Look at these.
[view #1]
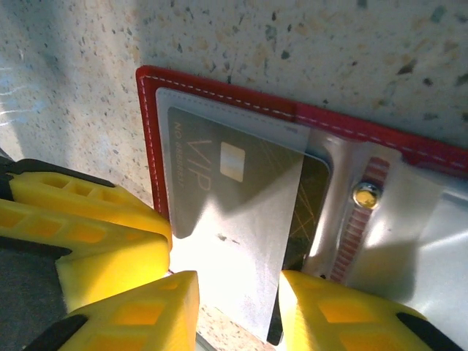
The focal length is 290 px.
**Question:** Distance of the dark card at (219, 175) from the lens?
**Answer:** 9.3 cm.

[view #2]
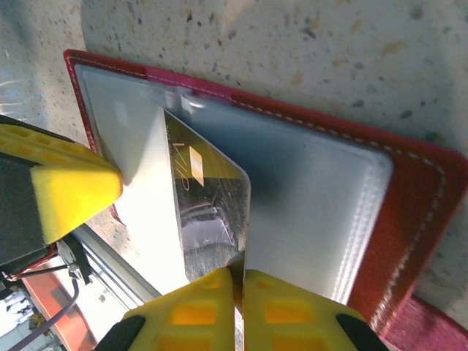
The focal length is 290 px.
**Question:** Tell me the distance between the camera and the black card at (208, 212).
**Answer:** 10.3 cm.

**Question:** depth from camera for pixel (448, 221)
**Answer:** 5.9 cm.

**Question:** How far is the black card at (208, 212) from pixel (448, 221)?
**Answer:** 7.0 cm.

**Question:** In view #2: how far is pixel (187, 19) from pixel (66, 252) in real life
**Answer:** 34.5 cm.

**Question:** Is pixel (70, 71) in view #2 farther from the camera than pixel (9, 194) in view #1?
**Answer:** Yes.

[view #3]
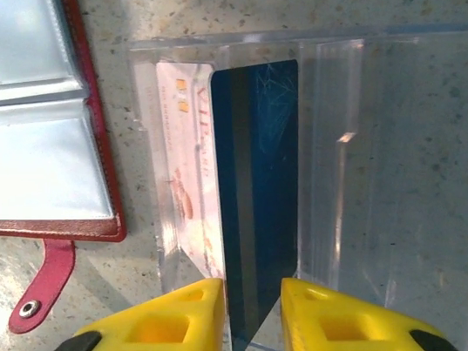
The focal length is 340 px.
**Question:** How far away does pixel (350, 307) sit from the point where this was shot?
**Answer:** 7.1 cm.

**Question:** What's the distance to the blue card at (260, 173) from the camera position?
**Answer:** 10.7 cm.

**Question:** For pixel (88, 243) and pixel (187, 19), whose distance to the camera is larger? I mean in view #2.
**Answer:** Pixel (88, 243).

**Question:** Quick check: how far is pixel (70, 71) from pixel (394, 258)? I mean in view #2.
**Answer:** 16.3 cm.

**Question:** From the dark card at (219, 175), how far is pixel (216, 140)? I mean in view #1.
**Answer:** 1.2 cm.

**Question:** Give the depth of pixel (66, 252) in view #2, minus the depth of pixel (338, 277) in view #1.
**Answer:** 25.9 cm.

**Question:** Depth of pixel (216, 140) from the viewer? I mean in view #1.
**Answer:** 8.7 cm.

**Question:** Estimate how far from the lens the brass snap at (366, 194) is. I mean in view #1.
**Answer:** 6.5 cm.

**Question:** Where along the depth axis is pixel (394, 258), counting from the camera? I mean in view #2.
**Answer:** 7.0 cm.

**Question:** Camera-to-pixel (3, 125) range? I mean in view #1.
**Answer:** 28.6 cm.

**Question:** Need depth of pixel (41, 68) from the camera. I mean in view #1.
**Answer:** 16.3 cm.

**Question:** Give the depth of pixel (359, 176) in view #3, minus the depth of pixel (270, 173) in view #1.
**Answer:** 6.1 cm.

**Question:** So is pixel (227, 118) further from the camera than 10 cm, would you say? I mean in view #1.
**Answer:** No.

